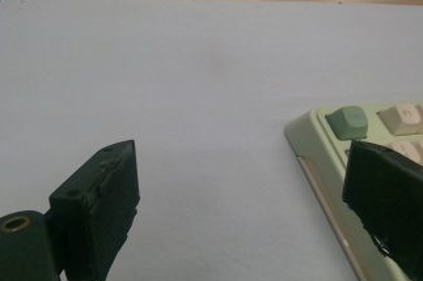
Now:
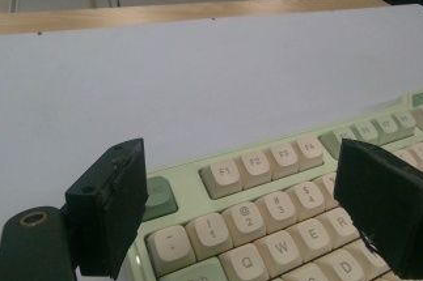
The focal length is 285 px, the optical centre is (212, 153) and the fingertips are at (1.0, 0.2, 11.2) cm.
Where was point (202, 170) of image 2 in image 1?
[382, 112]
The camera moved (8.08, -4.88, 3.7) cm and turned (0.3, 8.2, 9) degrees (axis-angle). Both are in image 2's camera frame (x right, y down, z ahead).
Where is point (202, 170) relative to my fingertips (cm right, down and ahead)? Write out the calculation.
Match in image 1: (382, 112)
Lens distortion: small
With the camera's turn undone = (382, 112) rotated by (-0.3, -8.2, -9) degrees = (323, 95)
Disparity in x = 323 - 202 = 121 px
Pixels from centre = 323 - 212 = 111 px
Depth = (focal length * move right - pixels from centre * move ahead) / disparity = (285 * 8.08 - 111 * 3.7) / 121 = (2302.8 - 410.7) / 121 = 1892.1 / 121 = 15.6 cm
Right of the camera = (x - centre x) * depth / focal length = (202 - 212) * 15.6 / 285 = -0.5 cm
Down from the camera = (y - centre y) * depth / focal length = (170 - 153) * 15.6 / 285 = 0.9 cm
Offset = (right, down, depth) - fingertips = (-0.5, 0.9, 15.6) - (1.0, 0.2, 11.2) = (-1.5, 0.7, 4.4) cm
Is that point where the fingertips would close? no
